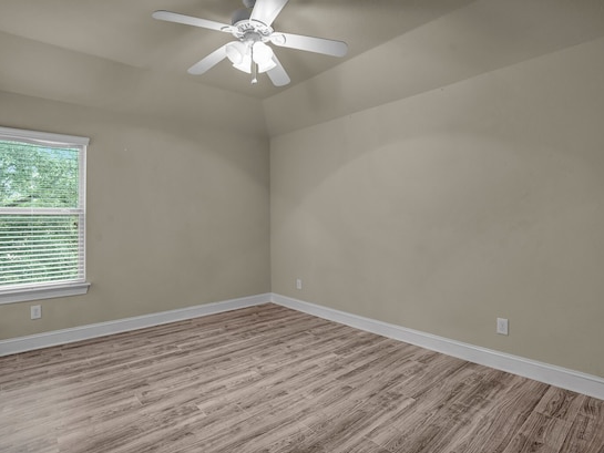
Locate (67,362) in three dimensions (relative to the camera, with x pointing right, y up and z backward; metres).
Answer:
(-2.01, -1.17, -3.00)

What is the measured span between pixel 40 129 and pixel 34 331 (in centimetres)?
191

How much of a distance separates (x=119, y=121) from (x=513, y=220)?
12.8 feet

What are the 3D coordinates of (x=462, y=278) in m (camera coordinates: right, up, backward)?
(1.40, -0.46, -3.10)

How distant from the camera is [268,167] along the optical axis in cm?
510

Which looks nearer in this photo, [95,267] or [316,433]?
[316,433]

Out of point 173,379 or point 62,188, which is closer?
point 173,379

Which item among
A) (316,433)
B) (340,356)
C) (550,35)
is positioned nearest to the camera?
(316,433)

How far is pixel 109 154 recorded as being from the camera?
3715mm

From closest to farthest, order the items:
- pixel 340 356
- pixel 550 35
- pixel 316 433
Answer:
pixel 316 433 → pixel 550 35 → pixel 340 356

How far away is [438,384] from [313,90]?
3.05 m

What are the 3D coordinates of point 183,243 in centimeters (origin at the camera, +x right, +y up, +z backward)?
(-144, -20, -427)

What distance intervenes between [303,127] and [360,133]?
3.13ft

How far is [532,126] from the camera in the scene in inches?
105

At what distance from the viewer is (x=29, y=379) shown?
8.82 ft

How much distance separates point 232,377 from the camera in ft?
8.97

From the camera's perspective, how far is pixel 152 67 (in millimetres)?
3382

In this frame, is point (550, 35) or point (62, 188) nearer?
point (550, 35)

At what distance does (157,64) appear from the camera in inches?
131

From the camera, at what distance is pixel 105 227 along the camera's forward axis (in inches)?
146

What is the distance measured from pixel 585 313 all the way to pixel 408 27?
2443 mm

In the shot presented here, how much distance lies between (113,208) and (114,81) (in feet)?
4.19

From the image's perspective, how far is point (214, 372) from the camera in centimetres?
281
